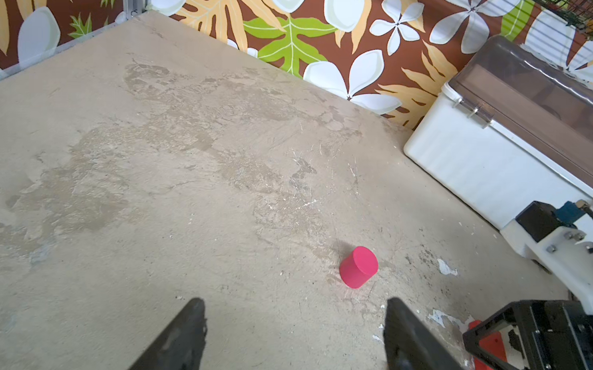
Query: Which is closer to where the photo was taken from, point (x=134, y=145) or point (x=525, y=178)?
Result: point (x=134, y=145)
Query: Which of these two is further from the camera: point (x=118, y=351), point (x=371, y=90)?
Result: point (x=371, y=90)
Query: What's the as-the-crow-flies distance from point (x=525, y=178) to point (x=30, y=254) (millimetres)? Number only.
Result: 577
